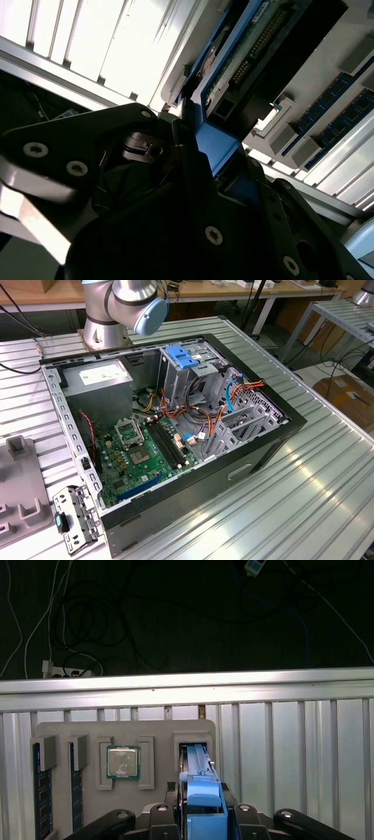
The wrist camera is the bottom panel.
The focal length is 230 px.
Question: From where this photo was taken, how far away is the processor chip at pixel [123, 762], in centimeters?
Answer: approximately 25.3cm

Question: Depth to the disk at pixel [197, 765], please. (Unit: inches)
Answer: approximately 6.6in

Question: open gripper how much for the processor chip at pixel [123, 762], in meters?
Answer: approximately 0.036m

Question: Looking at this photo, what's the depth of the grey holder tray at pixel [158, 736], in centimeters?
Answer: approximately 26.5cm

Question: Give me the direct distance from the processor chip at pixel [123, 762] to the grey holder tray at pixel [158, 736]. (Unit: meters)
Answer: approximately 0.048m

